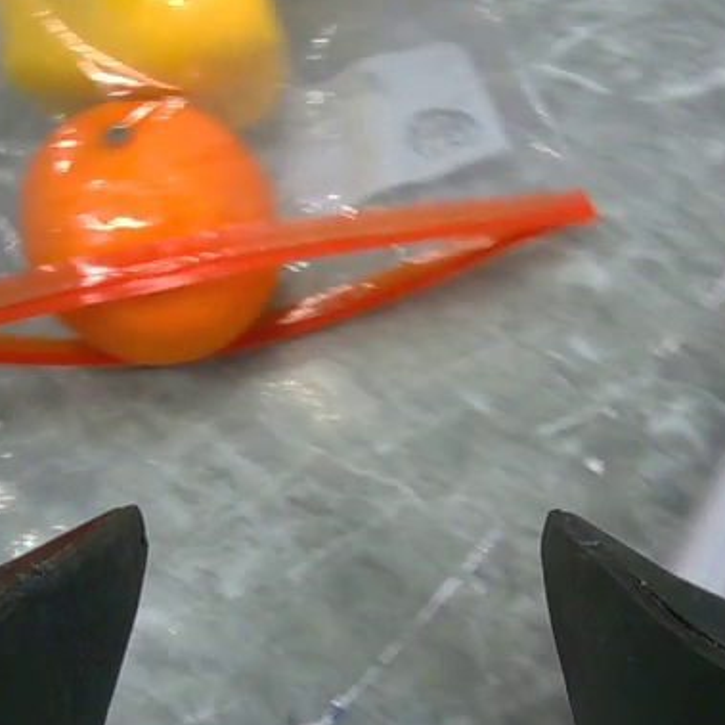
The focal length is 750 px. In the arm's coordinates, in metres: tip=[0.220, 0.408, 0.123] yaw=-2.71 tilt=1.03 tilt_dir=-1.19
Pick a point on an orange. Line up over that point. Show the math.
Orange: at (129, 173)
Going straight down, the gripper lands at: (331, 540)
Gap right in the image ≈ -0.056 m
Gap up in the image ≈ 0.098 m
Image right, in the arm's axes = (cos(yaw), sin(yaw)) = (cos(-2.71), sin(-2.71)) = (-0.908, -0.418)
Image up, in the arm's axes = (-sin(yaw), cos(yaw)) = (0.418, -0.908)
Move = gap right * image right + gap up * image up = -0.056 * (-0.908, -0.418) + 0.098 * (0.418, -0.908) = (0.092, -0.066) m
New position = tip + move = (0.220, 0.408) + (0.092, -0.066) = (0.312, 0.342) m
Distance to move = sqrt(0.092^2 + (-0.066)^2) = 0.113 m
Lined up before moving (within 0.02 m)? 0.113 >= 0.02, so no
